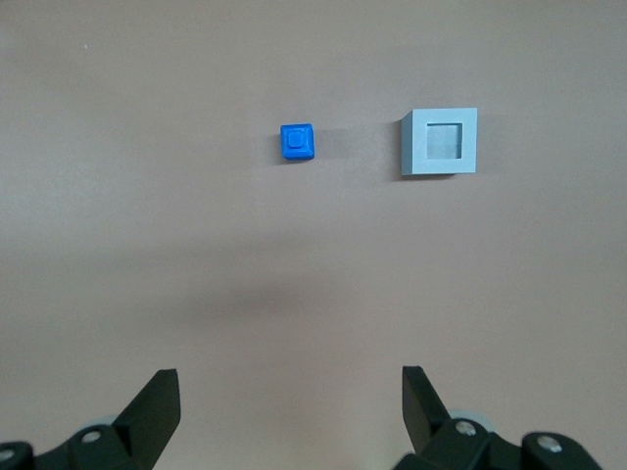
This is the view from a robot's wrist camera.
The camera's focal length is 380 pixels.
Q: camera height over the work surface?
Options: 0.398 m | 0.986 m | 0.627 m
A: 0.627 m
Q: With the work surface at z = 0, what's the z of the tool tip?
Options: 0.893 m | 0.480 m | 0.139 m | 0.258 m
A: 0.480 m
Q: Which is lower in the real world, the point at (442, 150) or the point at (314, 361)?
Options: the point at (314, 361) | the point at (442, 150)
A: the point at (314, 361)
